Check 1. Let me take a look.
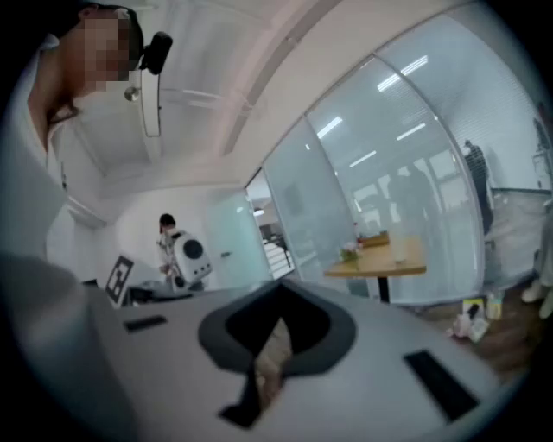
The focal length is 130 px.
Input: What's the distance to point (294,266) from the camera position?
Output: Maybe 6.4 feet.
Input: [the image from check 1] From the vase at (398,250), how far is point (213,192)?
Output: I get 9.4 feet.
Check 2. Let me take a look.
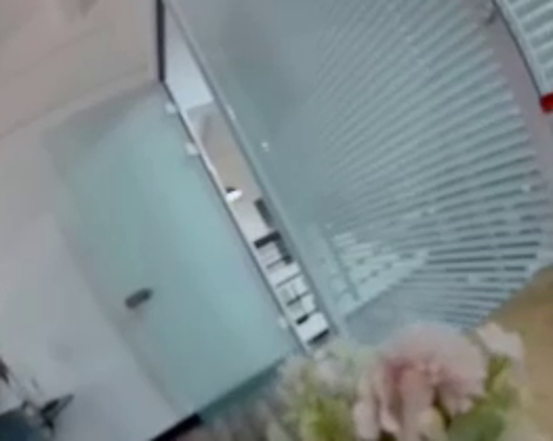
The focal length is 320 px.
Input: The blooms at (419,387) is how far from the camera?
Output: About 0.4 feet from the camera.
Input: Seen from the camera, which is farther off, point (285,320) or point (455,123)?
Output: My answer is point (285,320).
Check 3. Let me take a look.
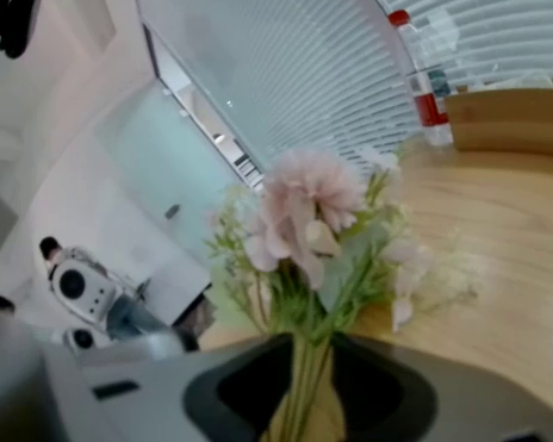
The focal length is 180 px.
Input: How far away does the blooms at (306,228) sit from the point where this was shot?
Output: The blooms at (306,228) sits about 0.3 feet away.
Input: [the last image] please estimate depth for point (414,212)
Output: 0.5 feet or so.
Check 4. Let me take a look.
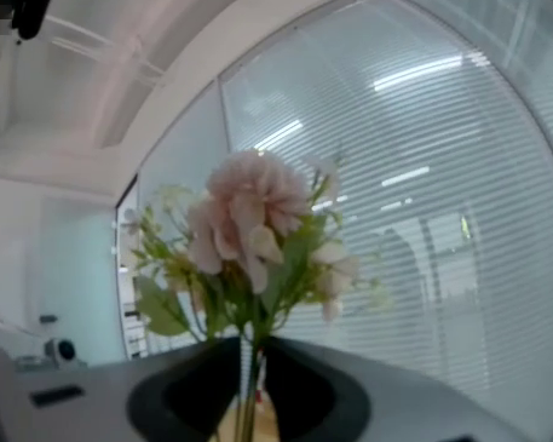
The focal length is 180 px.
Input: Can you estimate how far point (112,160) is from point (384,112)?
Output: The distance is about 10.3 feet.
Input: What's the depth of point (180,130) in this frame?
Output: The camera is 3.6 feet from point (180,130).
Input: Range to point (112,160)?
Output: Depth: 6.6 feet.
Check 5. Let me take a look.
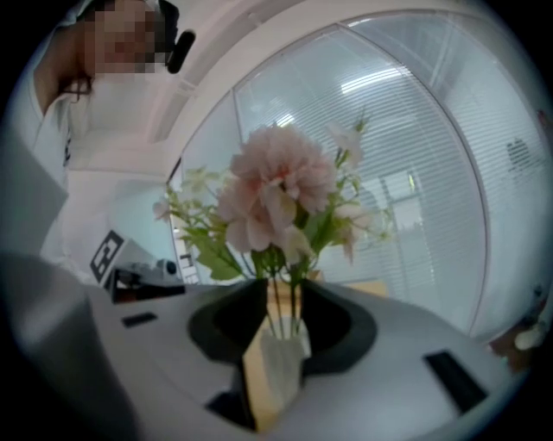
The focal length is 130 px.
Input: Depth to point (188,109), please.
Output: 4.7 feet from the camera.
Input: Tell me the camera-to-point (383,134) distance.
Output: 1.3 feet, roughly.
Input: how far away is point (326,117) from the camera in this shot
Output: About 1.7 feet.
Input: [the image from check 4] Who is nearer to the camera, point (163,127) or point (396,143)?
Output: That would be point (396,143).
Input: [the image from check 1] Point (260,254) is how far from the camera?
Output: The depth is 8.6 feet.
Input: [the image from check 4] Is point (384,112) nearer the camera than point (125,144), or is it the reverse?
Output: The nearer one is point (384,112).
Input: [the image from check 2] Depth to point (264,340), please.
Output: 6.9 feet or so.
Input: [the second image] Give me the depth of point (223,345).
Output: Roughly 6.6 feet.
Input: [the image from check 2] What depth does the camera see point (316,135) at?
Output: Maybe 2.8 feet.
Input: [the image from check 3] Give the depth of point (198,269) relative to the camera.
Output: Its depth is about 6.8 feet.
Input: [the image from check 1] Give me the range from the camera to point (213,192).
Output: Close to 8.2 feet.
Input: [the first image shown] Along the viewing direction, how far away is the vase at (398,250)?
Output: It's roughly 1.8 feet from the lens.
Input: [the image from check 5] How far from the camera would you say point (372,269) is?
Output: Roughly 1.5 feet from the viewpoint.
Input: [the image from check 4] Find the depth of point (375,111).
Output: The depth is 1.7 feet.
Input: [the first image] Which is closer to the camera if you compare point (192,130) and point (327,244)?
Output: It's point (327,244).
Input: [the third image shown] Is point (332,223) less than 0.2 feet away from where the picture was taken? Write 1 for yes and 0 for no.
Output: 0
